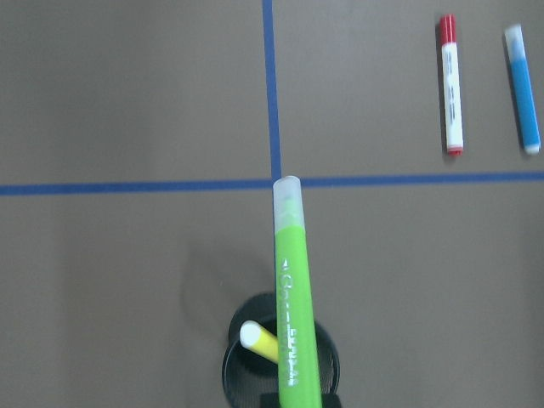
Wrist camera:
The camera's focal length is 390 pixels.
(1) Which of the spot at pixel <20, 200> and the spot at pixel <299, 299> is the camera farther from?
Solution: spot at pixel <20, 200>
(2) I'd like to know the distance between the spot at pixel <299, 299> and the spot at pixel <372, 163>. Report lengths in mm. Just the number.
Solution: 270
(3) Compute the norm of the vector from the spot at pixel <320, 176> to the spot at pixel <112, 151>. Report lengths in mm. Just the number.
Solution: 208
(4) need distance the spot at pixel <163, 388> to the spot at pixel <20, 200>
Report lengths in mm. Just the number.
Solution: 228
(5) does the spot at pixel <320, 176> exceed 300 millimeters in distance from the camera
Solution: Yes
(6) Find the distance between the spot at pixel <372, 163> and the camera. Report lengths in mm. Just the number.
Solution: 412
(7) What's the range from the camera to the spot at pixel <112, 151>? Report lengths in mm. Just the number.
Solution: 388
